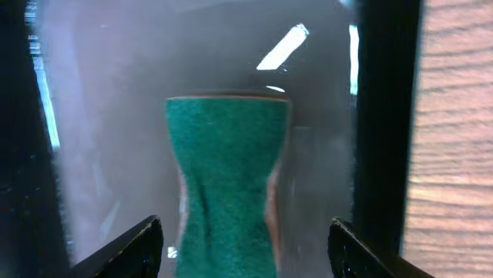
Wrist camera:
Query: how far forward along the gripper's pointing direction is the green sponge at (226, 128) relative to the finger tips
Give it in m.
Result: 0.028 metres
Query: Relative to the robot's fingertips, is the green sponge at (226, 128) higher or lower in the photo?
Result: higher
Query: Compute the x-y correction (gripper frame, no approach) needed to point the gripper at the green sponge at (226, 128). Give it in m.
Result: left 0.008 metres / up 0.030 metres
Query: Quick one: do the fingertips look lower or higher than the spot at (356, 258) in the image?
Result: higher
